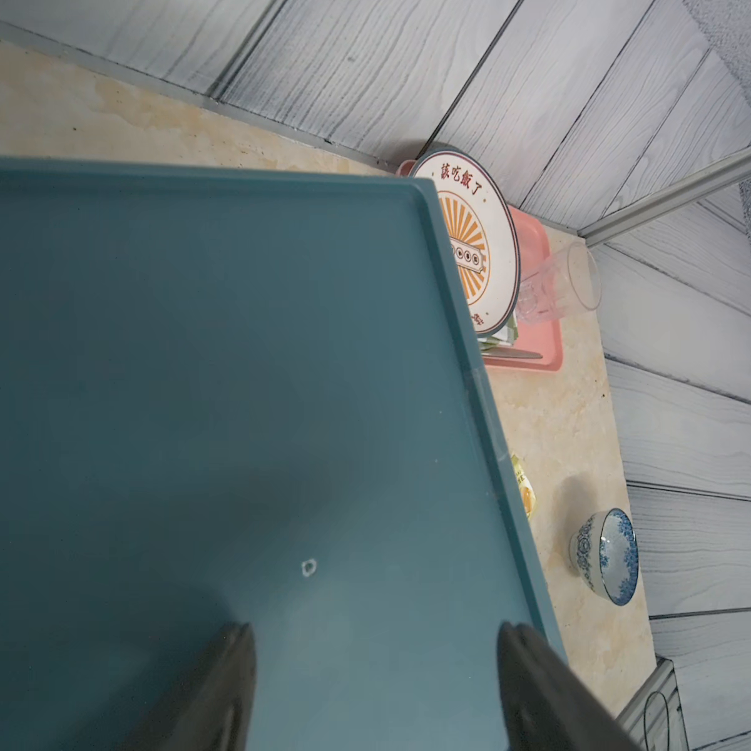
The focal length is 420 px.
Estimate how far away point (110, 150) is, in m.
0.30
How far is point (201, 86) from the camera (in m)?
0.35
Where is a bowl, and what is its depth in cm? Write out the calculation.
Pixel: (606, 538)
Edge pixels: (599, 512), (610, 599)
Size in pixels = √((610 - 599)² + (599 - 512)²) = 88 px
Actual size ≈ 11.4 cm
Distance from the camera = focal length · actual size / size in pixels = 420 · 11.4 / 88 = 54.4 cm
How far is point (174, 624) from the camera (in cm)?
9.4
